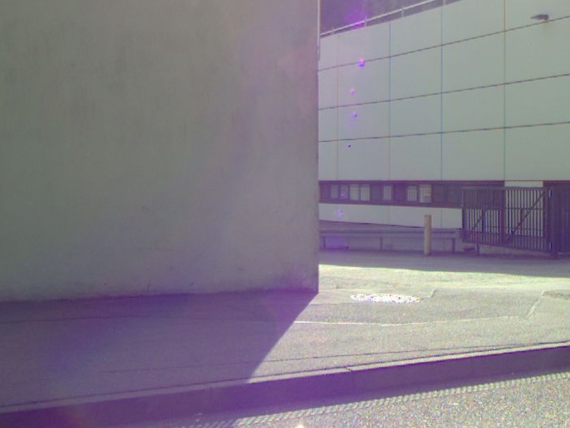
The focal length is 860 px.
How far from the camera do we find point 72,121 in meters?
8.32

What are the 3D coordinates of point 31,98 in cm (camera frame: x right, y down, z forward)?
(-234, -104, 813)

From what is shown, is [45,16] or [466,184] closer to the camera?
[45,16]

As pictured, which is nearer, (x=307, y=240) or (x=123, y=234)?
(x=123, y=234)

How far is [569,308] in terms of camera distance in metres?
8.12

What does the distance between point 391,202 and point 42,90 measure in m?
21.8

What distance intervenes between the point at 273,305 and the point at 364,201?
22.8 meters

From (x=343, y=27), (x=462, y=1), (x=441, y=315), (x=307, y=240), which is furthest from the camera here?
(x=343, y=27)

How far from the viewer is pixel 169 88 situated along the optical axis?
8.73m

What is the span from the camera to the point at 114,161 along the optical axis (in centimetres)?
852

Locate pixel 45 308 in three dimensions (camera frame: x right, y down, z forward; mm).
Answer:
(-2058, 775, 7704)

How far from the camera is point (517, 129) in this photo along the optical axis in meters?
23.3

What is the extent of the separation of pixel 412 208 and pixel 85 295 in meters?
20.5

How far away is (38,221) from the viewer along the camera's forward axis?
8.23 metres

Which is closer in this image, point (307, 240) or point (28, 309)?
point (28, 309)

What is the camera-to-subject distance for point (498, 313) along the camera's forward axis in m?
7.70

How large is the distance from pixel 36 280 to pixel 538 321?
4.59 m

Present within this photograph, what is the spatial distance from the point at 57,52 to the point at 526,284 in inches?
236

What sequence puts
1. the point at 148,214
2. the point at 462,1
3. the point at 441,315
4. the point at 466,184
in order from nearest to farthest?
the point at 441,315, the point at 148,214, the point at 466,184, the point at 462,1

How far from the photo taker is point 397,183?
29.2 m

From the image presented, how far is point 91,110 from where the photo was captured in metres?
8.38

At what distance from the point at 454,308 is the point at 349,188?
2404 cm

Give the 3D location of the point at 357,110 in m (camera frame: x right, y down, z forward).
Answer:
(2.63, -3.58, 30.71)
